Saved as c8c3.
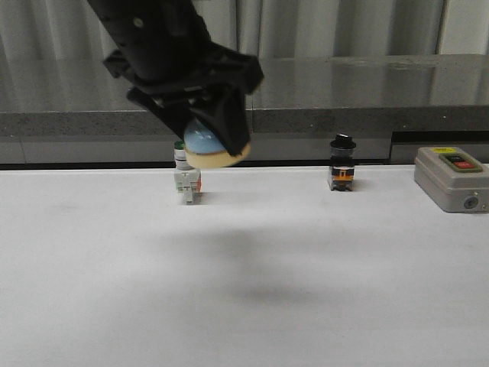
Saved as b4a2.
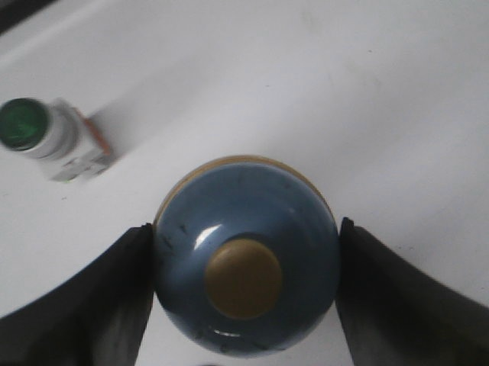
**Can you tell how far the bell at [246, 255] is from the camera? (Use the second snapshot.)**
88mm

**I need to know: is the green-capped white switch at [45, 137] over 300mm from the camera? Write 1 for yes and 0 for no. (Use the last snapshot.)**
0

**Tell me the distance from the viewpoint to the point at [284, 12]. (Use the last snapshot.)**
266mm

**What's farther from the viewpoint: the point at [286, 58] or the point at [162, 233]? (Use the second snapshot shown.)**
the point at [286, 58]

